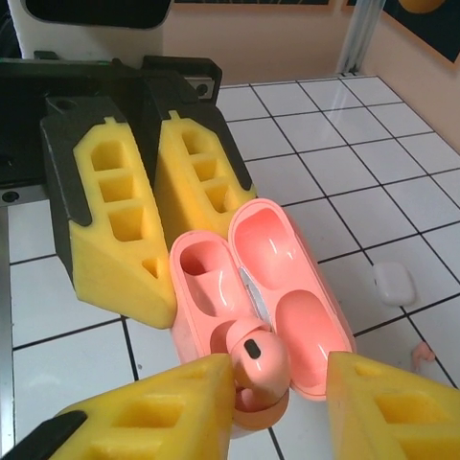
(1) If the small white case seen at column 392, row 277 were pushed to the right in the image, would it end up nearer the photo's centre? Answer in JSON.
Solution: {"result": "no"}
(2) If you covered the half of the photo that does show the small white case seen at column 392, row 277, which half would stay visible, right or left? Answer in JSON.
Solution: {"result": "left"}
